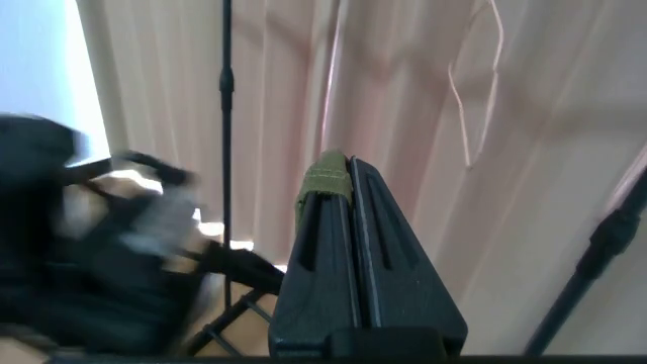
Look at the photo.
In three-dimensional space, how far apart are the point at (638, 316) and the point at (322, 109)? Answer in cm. About 82.6 cm apart.
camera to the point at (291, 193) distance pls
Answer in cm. It's about 102.7 cm away.
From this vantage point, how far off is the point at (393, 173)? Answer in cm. It's roughly 79.6 cm from the lens.
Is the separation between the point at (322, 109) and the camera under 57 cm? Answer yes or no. no
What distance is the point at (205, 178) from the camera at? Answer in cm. Roughly 122.8 cm from the viewpoint.
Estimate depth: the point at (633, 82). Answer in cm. The point at (633, 82) sits about 51.2 cm away.
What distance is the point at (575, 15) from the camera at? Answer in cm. Roughly 51.1 cm.
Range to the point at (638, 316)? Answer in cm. Maybe 67.3 cm.
